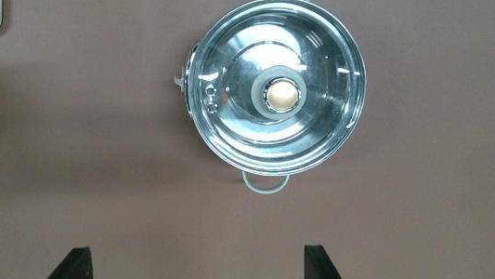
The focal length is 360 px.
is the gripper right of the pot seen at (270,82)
no
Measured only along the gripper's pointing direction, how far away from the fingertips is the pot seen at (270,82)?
28.4cm
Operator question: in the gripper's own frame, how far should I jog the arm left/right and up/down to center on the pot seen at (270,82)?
right 7.2cm, up 7.5cm
